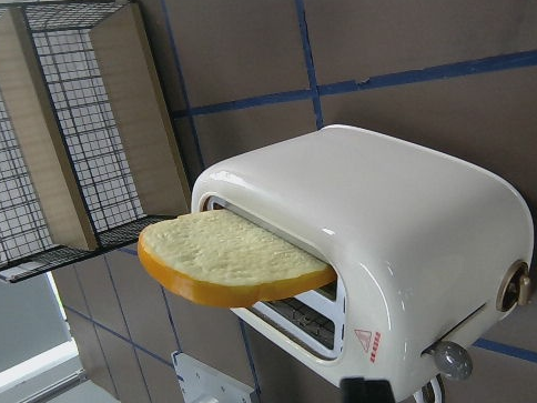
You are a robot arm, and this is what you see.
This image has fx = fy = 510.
To be in the horizontal centre of the wrist-camera image, the round knob would need to be nudged to the left.
In image terms, the vertical direction the round knob must move to reach the toaster is up.
For the toaster to be centred across the width of the image, it must move to the left.
